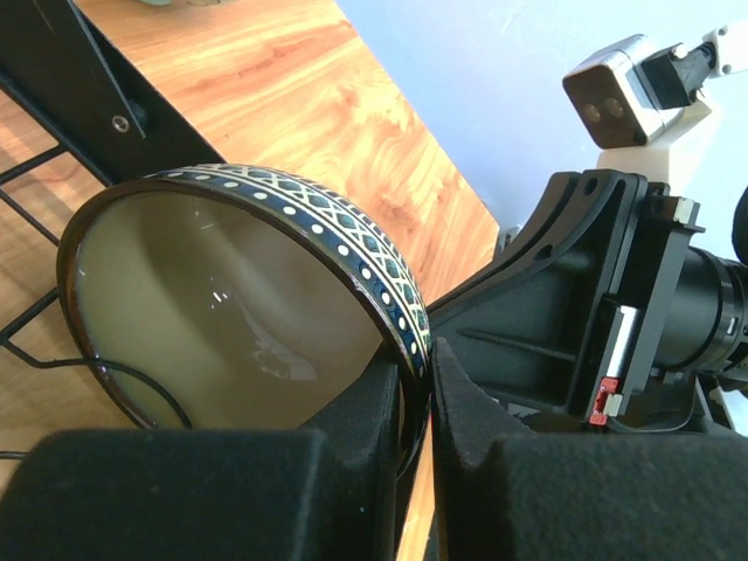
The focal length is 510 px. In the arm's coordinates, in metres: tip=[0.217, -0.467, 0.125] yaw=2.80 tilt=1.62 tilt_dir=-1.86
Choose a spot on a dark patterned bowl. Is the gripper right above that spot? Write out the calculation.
Dark patterned bowl: at (240, 289)
Where the gripper would land: (215, 455)
Gap right in the image: about -0.043 m (measured in the arm's xy plane; from this camera angle, the point appears right of the landing spot)
Gap up in the image: about 0.014 m
Image right, in the arm's axes = (cos(yaw), sin(yaw)) = (cos(2.80), sin(2.80)) = (-0.942, 0.335)
Image up, in the arm's axes = (-sin(yaw), cos(yaw)) = (-0.335, -0.942)
Move = gap right * image right + gap up * image up = -0.043 * (-0.942, 0.335) + 0.014 * (-0.335, -0.942) = (0.036, -0.028) m
New position = tip + move = (0.217, -0.467) + (0.036, -0.028) = (0.253, -0.495) m
Length of the move = sqrt(0.036^2 + (-0.028)^2) = 0.046 m
Lined up (within 0.02 m)? 0.046 >= 0.02, so no
